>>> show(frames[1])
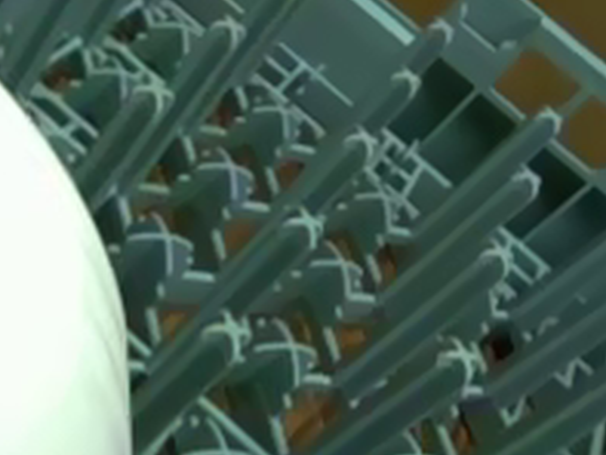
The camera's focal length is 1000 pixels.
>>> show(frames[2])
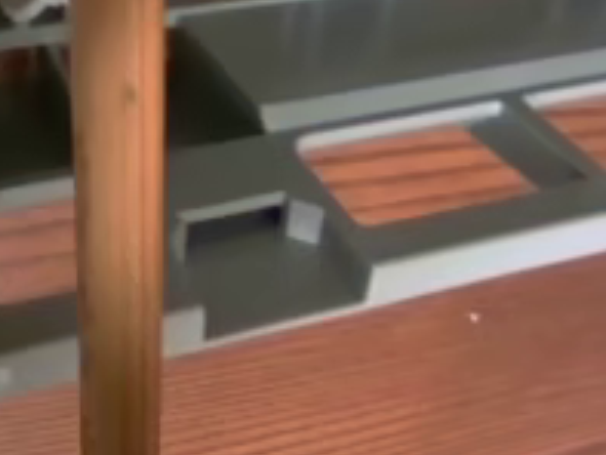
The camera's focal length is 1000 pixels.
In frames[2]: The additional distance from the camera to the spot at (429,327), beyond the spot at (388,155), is 2.5 inches.
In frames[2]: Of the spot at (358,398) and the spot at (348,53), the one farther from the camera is the spot at (358,398).
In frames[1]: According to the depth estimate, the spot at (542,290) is 17.2 inches from the camera.
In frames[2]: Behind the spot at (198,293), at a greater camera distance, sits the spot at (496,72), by 2.4 inches.
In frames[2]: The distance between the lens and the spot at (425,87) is 8.2 inches.
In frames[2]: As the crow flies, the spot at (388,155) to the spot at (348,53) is 3.6 inches.
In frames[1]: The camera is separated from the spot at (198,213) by 14.5 inches.
